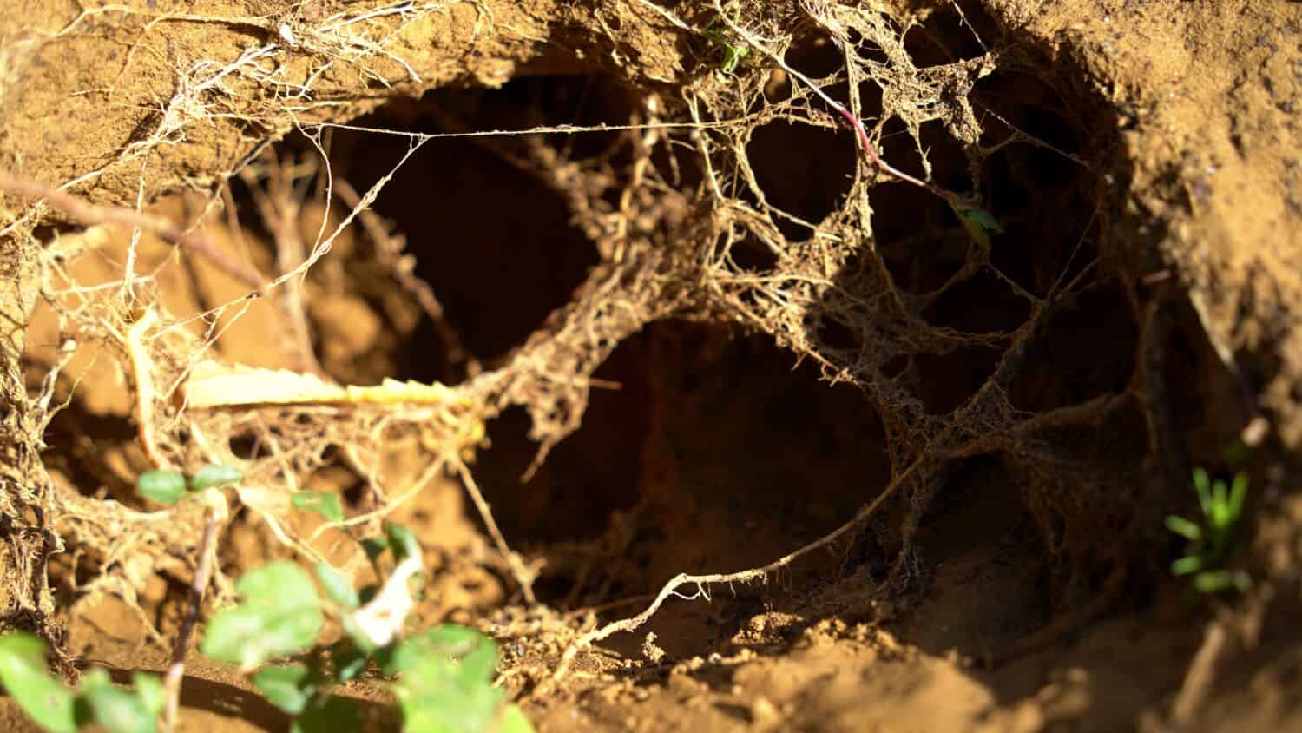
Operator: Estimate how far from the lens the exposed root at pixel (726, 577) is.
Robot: Roughly 0.269 meters
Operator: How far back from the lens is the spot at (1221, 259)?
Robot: Roughly 0.216 meters
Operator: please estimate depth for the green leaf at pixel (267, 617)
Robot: Roughly 0.205 meters
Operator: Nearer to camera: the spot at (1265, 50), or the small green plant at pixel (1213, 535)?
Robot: The small green plant at pixel (1213, 535)
